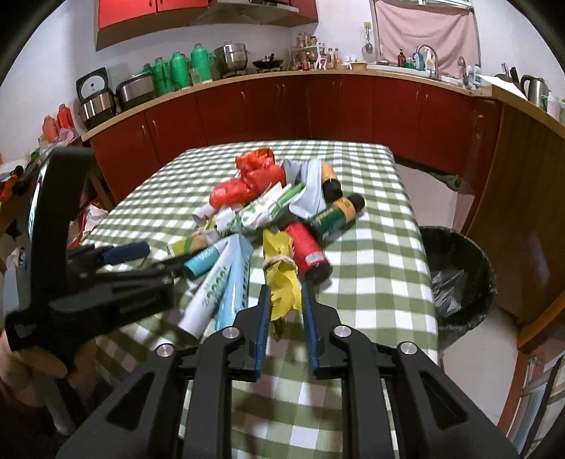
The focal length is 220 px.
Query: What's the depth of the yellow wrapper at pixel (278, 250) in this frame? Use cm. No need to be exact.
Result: 15 cm
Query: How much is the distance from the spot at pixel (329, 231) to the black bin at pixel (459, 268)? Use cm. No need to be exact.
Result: 33 cm
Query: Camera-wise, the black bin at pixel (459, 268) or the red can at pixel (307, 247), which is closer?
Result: the red can
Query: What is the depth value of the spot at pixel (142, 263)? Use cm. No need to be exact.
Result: 20 cm
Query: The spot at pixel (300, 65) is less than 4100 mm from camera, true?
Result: yes
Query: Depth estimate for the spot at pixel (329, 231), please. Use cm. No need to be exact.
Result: 19 cm
